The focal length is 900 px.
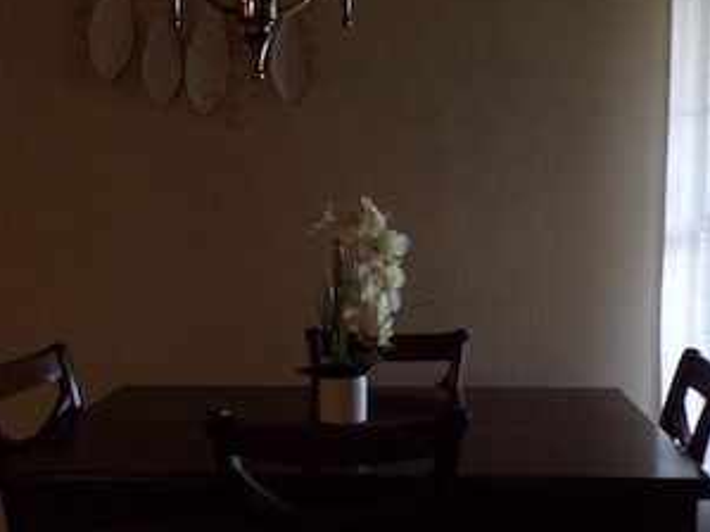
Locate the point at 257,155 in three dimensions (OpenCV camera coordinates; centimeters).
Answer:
(-29, -32, 270)

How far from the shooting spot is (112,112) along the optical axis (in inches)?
107

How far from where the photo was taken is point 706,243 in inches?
94.6

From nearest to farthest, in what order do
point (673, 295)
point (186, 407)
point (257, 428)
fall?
point (257, 428) < point (186, 407) < point (673, 295)

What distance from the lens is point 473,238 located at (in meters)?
2.67

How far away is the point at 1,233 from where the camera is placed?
2.74 m

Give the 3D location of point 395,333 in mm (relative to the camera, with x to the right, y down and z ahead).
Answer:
(117, 196, 2573)

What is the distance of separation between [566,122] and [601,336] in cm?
64

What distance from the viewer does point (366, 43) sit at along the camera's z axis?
2660 mm

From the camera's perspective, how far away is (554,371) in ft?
8.78

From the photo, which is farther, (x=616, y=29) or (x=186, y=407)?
(x=616, y=29)

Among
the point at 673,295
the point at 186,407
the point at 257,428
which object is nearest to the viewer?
the point at 257,428

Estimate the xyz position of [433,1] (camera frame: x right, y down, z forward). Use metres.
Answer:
(0.23, -0.76, 2.64)

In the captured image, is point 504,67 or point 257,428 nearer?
point 257,428

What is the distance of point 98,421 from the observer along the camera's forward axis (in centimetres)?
196

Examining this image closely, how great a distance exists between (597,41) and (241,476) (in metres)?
1.77

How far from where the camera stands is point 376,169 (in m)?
2.68

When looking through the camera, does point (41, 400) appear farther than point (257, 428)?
Yes

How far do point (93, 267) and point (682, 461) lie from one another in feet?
5.94

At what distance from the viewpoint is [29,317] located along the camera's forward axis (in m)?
2.76

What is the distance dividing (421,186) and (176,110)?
0.75m

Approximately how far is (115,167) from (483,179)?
1090 mm

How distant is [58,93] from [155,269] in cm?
58
